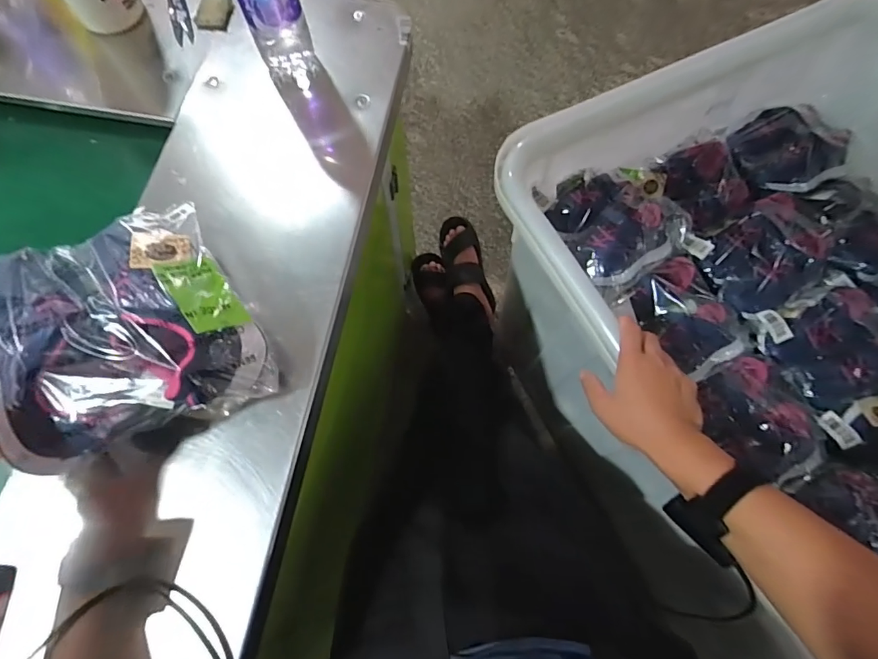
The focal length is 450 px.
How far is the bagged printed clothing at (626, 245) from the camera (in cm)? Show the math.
Edge pixels: (580, 172), (655, 266)
Actual span ≈ 17.9 cm
Span in the image = √((655 − 580)² + (266 − 172)²) = 120 px
Distance = focal length × actual span / span in the image = 450 × 17.9 / 120 = 67.1 cm
